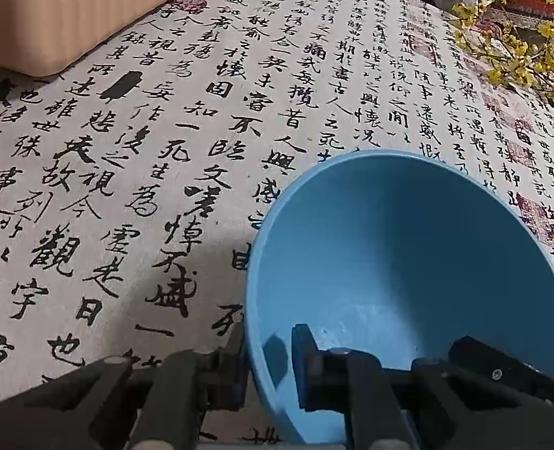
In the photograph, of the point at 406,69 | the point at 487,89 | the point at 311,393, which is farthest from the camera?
the point at 487,89

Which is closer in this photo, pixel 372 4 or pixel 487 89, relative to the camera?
pixel 487 89

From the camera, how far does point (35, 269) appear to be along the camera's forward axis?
0.179 metres

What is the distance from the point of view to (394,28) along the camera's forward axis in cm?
46.3

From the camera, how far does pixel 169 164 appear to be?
24.0cm

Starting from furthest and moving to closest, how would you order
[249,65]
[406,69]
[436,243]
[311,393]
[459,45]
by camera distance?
[459,45], [406,69], [249,65], [436,243], [311,393]

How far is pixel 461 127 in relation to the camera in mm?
351

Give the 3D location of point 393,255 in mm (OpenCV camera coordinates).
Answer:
(58, 15, 197)

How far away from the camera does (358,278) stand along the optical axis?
195 millimetres

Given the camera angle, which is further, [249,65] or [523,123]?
[523,123]

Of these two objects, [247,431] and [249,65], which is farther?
[249,65]

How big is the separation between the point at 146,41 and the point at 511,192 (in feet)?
1.135

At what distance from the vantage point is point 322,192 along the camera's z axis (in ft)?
0.548

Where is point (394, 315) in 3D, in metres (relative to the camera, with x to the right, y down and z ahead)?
(0.060, 0.046, 0.198)

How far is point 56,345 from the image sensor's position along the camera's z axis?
6.34 inches

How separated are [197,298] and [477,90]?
0.405 meters

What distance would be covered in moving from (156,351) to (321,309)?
7.9 centimetres

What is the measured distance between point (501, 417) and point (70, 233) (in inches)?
8.08

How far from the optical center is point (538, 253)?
161mm

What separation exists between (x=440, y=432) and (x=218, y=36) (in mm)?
359

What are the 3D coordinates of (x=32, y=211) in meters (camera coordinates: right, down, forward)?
(-0.136, -0.008, 0.197)

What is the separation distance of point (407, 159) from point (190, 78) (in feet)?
0.636

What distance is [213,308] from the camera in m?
0.192
